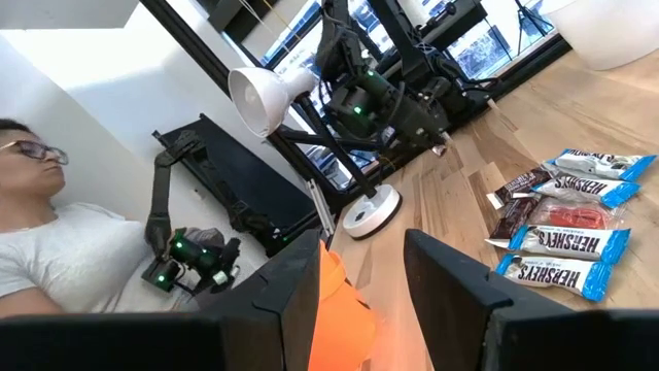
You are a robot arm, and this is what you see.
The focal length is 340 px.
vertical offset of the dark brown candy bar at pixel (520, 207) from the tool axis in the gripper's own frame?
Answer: The gripper should go 9.6 cm down.
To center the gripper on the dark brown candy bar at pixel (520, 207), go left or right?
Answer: My answer: right.
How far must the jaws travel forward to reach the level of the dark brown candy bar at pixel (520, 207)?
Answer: About 24.3 cm, forward only.
